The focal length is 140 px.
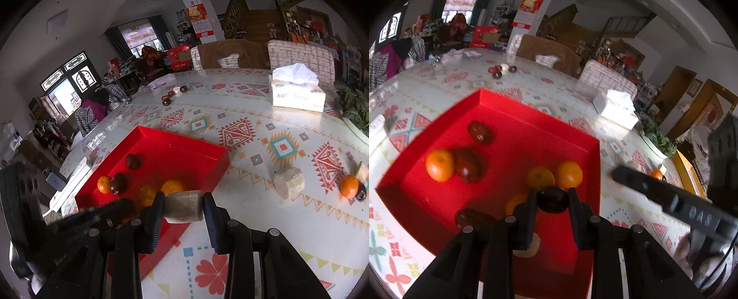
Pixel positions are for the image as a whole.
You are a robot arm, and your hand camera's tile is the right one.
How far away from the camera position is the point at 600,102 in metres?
0.399

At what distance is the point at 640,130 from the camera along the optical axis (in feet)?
1.477

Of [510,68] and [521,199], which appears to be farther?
[510,68]

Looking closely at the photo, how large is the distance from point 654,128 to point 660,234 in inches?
15.36

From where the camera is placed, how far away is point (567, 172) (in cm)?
16.8

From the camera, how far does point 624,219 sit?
0.621 feet

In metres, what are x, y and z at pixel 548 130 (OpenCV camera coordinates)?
(-0.007, -0.043, 0.243)

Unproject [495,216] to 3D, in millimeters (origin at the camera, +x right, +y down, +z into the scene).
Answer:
(-60, 65, 130)

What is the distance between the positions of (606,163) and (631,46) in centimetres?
492.2

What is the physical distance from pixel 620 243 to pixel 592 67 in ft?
3.075

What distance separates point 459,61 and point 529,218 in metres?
0.592

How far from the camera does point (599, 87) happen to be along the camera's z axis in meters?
0.813

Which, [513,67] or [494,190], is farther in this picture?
[513,67]

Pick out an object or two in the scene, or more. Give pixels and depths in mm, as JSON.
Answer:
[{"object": "shallow red plastic tray", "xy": [596, 161], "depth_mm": 210}, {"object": "dark round fruit", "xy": [553, 199], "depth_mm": 108}]

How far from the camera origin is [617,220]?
0.185 meters

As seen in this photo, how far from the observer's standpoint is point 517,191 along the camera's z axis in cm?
15.9

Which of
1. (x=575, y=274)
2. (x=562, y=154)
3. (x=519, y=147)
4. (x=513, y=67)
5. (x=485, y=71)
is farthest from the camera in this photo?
(x=513, y=67)

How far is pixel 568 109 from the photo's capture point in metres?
0.350
